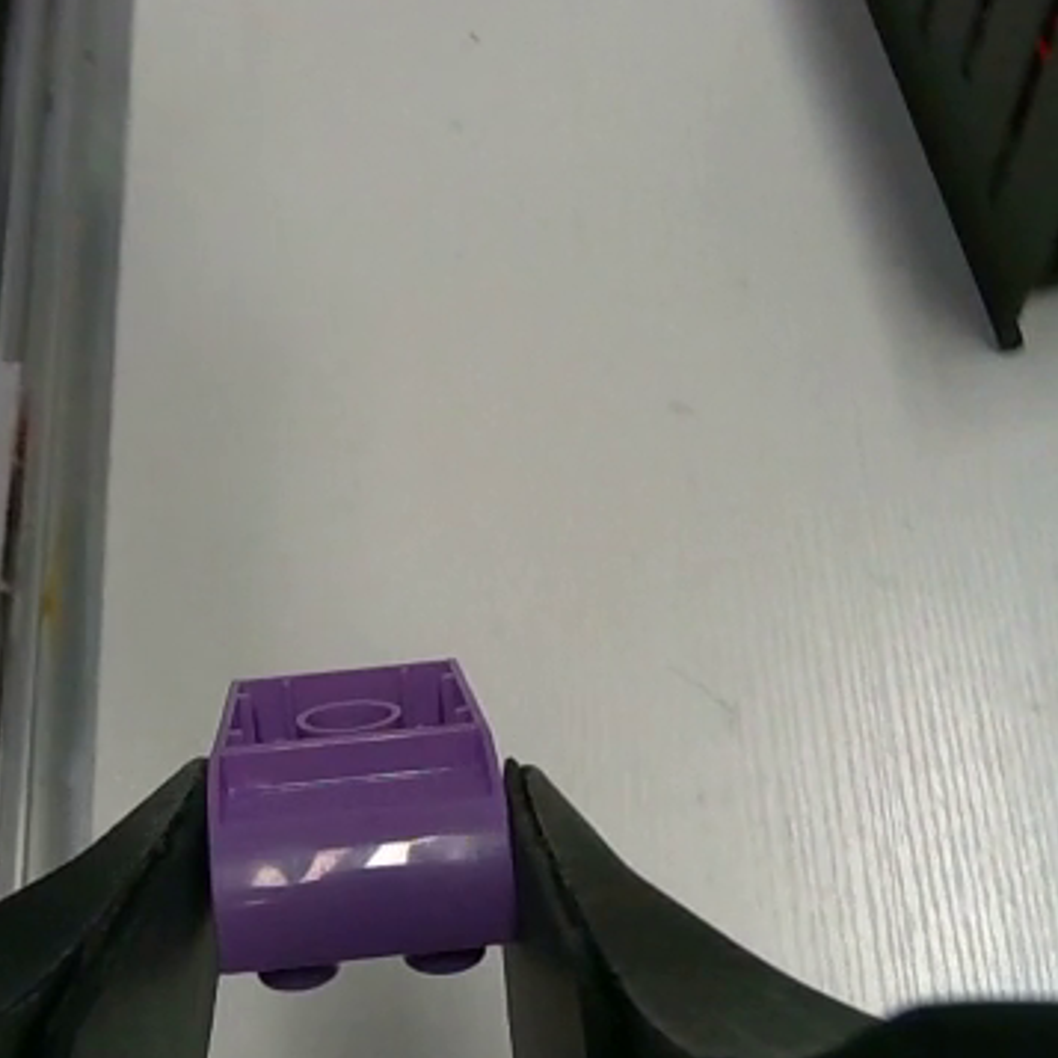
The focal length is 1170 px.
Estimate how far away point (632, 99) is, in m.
0.41
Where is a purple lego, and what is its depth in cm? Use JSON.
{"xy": [354, 780], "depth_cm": 12.6}
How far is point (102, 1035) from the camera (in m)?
0.08
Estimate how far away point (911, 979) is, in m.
0.32
